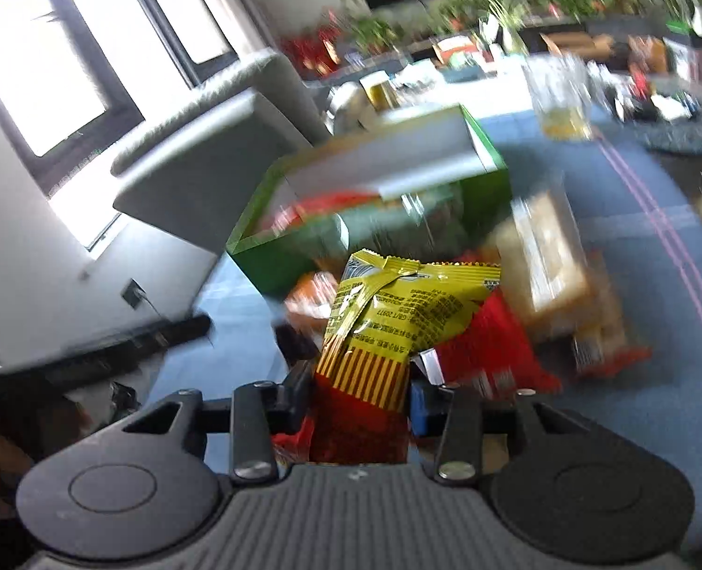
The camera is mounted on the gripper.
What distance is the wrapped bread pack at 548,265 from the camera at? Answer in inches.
About 7.3 inches from the camera.
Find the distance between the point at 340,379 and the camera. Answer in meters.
It's roughly 0.114 meters from the lens.
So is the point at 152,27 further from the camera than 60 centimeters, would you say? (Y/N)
Y
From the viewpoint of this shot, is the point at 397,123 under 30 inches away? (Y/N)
Y
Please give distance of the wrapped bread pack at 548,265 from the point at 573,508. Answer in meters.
That's roughly 0.173 meters.
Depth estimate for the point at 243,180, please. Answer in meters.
Looks like 0.777 meters.
